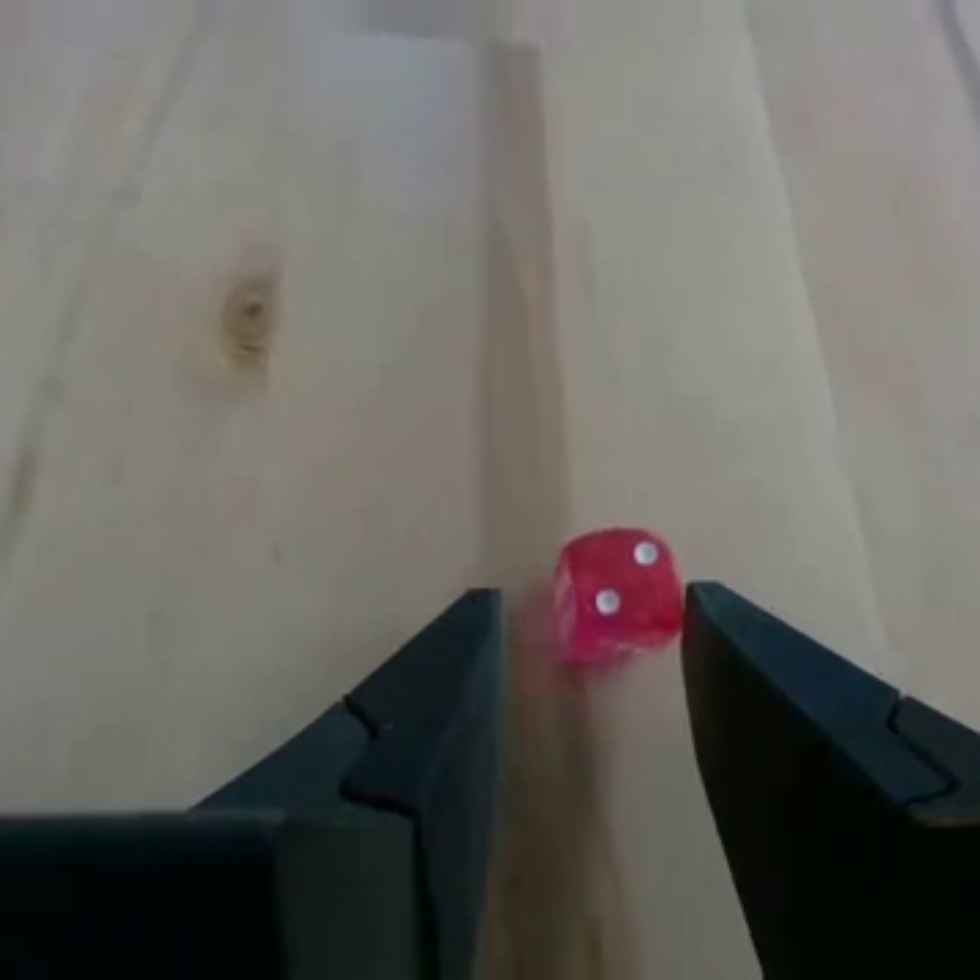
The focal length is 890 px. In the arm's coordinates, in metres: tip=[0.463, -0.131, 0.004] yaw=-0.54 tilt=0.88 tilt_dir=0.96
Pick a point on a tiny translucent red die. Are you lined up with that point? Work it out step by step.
Tiny translucent red die: pixel (619, 600)
Spot straight below the gripper: (611, 636)
Offset right in the image ≈ 0.000 m
Offset up in the image ≈ 0.004 m
Image right, in the arm's axes = (cos(yaw), sin(yaw)) = (cos(-0.54), sin(-0.54)) = (0.858, -0.514)
Image up, in the arm's axes = (-sin(yaw), cos(yaw)) = (0.514, 0.858)
Move = offset right · image right + offset up · image up = 0.000 · (0.858, -0.514) + 0.004 · (0.514, 0.858) = (0.002, 0.003) m
Goal = tip + move = (0.463, -0.131) + (0.002, 0.003) = (0.465, -0.128) m
Distance to move = √(0.002² + 0.003²) = 0.004 m
Lined up (within 0.02 m)? 0.004 < 0.02, so yes
